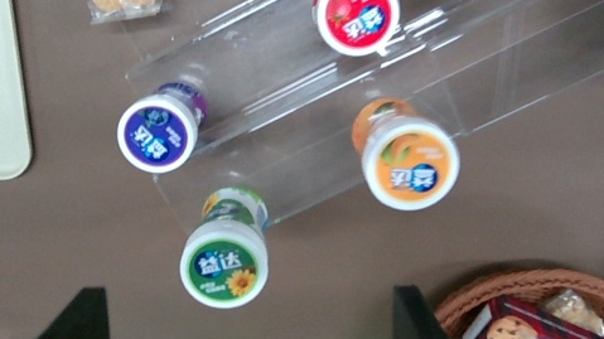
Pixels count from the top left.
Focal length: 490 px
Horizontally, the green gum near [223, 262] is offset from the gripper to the left.
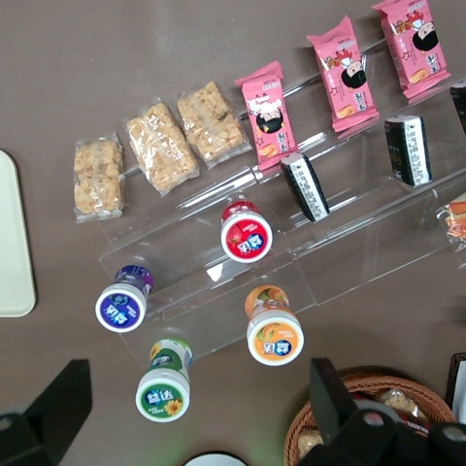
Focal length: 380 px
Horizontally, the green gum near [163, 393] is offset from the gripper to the left.
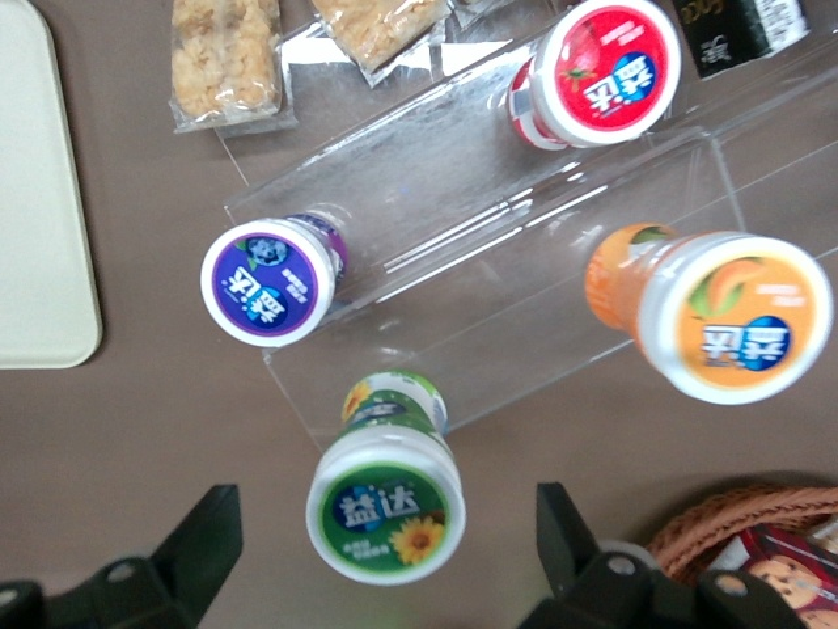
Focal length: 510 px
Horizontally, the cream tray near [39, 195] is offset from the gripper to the left.
